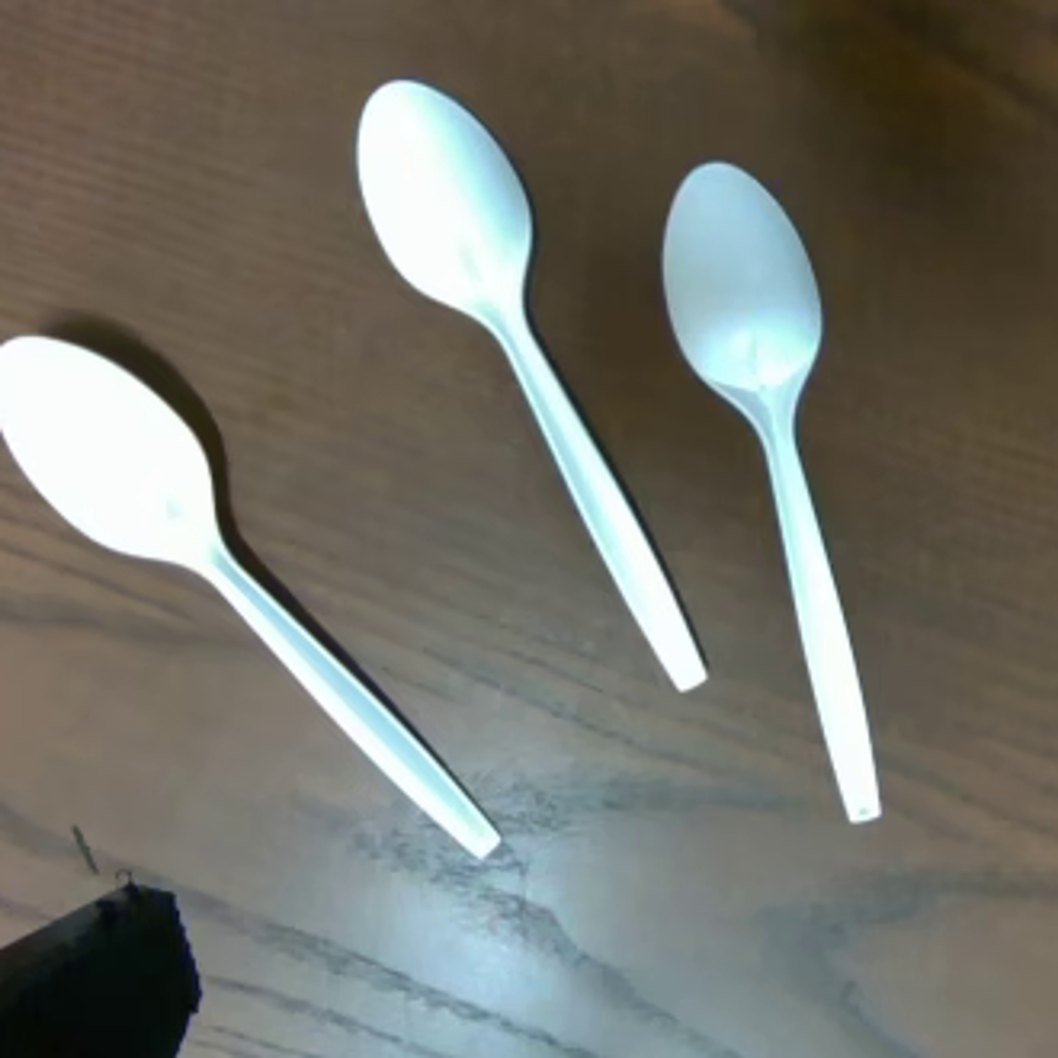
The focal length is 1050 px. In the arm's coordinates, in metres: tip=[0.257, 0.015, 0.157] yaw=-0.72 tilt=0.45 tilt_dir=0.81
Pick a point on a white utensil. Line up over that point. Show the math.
White utensil: pixel (444, 193)
Going straight down, the gripper lands at: (643, 705)
Error right in the image ≈ -0.051 m
Error up in the image ≈ 0.126 m
Image right, in the arm's axes = (cos(yaw), sin(yaw)) = (cos(-0.72), sin(-0.72)) = (0.752, -0.659)
Image up, in the arm's axes = (-sin(yaw), cos(yaw)) = (0.659, 0.752)
Move = error right × image right + error up × image up = -0.051 × (0.752, -0.659) + 0.126 × (0.659, 0.752) = (0.045, 0.128) m
Goal = tip + move = (0.257, 0.015) + (0.045, 0.128) = (0.302, 0.143) m
Length of the move = √(0.045² + 0.128²) = 0.136 m
Lined up before the move (within 0.02 m)? 0.136 ≥ 0.02, so no
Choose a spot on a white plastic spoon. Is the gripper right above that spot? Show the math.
White plastic spoon: pixel (100, 444)
Going straight down, the gripper lands at: (643, 705)
Error right in the image ≈ -0.135 m
Error up in the image ≈ 0.064 m
Image right, in the arm's axes = (cos(yaw), sin(yaw)) = (cos(-0.72), sin(-0.72)) = (0.752, -0.659)
Image up, in the arm's axes = (-sin(yaw), cos(yaw)) = (0.659, 0.752)
Move = error right × image right + error up × image up = -0.135 × (0.752, -0.659) + 0.064 × (0.659, 0.752) = (-0.059, 0.137) m
Goal = tip + move = (0.257, 0.015) + (-0.059, 0.137) = (0.198, 0.152) m
Length of the move = √((-0.059)² + 0.137²) = 0.149 m
Lined up (within 0.02 m)? 0.149 ≥ 0.02, so no
